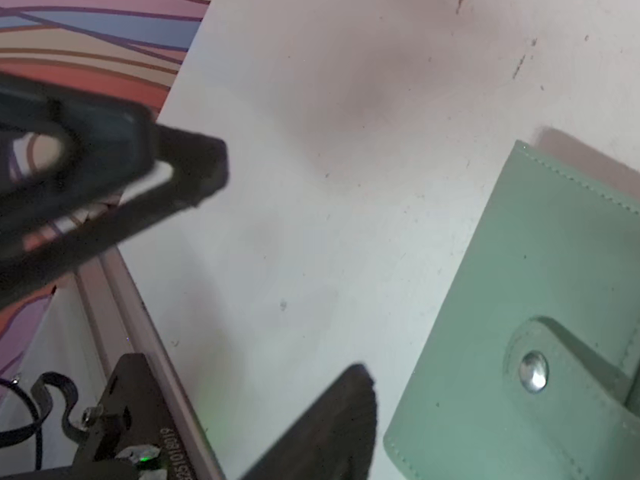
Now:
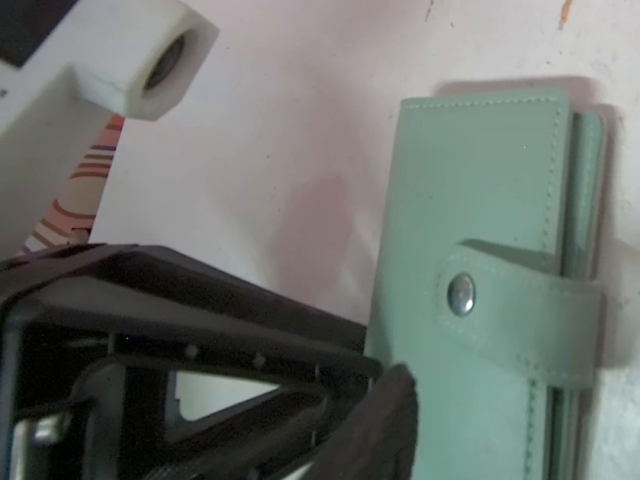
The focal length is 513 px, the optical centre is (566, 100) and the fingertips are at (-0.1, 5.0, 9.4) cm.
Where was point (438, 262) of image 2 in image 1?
[517, 327]
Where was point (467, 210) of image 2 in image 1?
[557, 289]
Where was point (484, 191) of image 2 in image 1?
[576, 279]
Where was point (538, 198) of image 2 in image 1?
[628, 318]
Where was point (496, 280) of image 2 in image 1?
[568, 376]
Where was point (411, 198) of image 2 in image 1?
[502, 244]
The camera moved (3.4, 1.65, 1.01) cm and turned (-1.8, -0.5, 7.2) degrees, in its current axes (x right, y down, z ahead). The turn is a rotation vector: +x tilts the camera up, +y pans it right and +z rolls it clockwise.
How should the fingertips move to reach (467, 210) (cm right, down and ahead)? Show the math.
Same point in image 1: (557, 289)
Lens distortion: small
Without the rotation = (557, 289) rotated by (1.8, 0.5, -7.2) degrees = (584, 270)
Parallax in x = 584 - 467 = 117 px
Pixels from centre = 584 - 566 = 18 px
Depth = (focal length * move right - pixels from centre * move ahead) / parallax = (513 * 3.4 - 18 * 1.01) / 117 = (1744.2 - 18.18) / 117 = 1726.02 / 117 = 14.8 cm
Right of the camera: about -2.8 cm
Down from the camera: about 2.9 cm
Offset = (right, down, depth) - fingertips = (-2.8, 2.9, 14.8) - (-0.1, 5.0, 9.4) = (-2.7, -2.1, 5.4) cm
Between the fingers? no
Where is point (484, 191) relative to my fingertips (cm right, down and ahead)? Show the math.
Same point in image 1: (576, 279)
Lens distortion: small
Without the rotation = (576, 279) rotated by (1.8, 0.5, -7.2) degrees = (601, 258)
Parallax in x = 601 - 484 = 117 px
Pixels from centre = 601 - 566 = 35 px
Depth = (focal length * move right - pixels from centre * move ahead) / parallax = (513 * 3.4 - 35 * 1.01) / 117 = (1744.2 - 35.35) / 117 = 1708.85 / 117 = 14.6 cm
Right of the camera: about -2.3 cm
Down from the camera: about 2.4 cm
Offset = (right, down, depth) - fingertips = (-2.3, 2.4, 14.6) - (-0.1, 5.0, 9.4) = (-2.2, -2.6, 5.2) cm
Between the fingers? no
